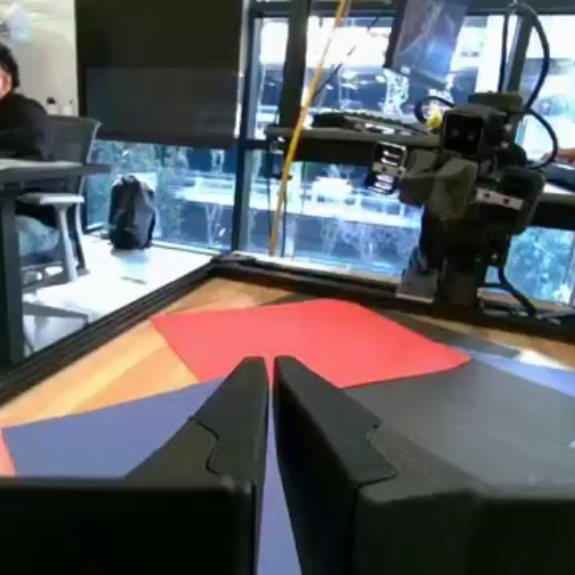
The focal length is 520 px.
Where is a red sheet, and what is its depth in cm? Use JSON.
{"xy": [355, 345], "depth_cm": 61.6}
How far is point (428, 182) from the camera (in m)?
0.55
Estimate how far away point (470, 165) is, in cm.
53.1
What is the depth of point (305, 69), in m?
1.10
